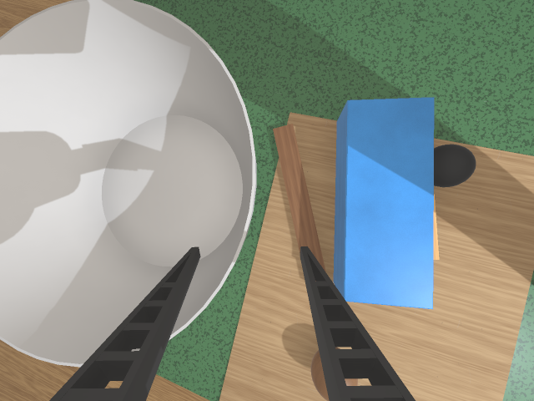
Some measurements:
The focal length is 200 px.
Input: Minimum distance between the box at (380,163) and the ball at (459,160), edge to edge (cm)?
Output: 0.7
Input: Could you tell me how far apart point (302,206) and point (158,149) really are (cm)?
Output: 18.3
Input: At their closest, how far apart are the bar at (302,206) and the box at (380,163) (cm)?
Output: 0.7
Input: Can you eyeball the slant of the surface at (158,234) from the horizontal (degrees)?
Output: 0
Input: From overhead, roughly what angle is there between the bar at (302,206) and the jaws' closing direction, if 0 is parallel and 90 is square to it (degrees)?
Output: 78
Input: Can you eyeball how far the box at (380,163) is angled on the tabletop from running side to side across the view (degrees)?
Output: 88
